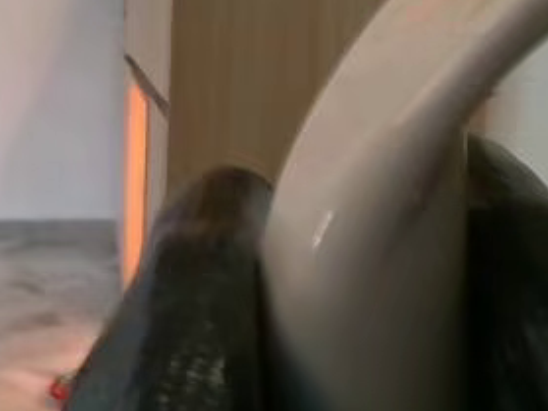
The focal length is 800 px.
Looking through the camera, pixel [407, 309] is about 6 cm away.
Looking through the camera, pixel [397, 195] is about 6 cm away.
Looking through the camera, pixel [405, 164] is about 6 cm away.
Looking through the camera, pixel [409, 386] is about 7 cm away.
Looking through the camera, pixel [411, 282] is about 6 cm away.
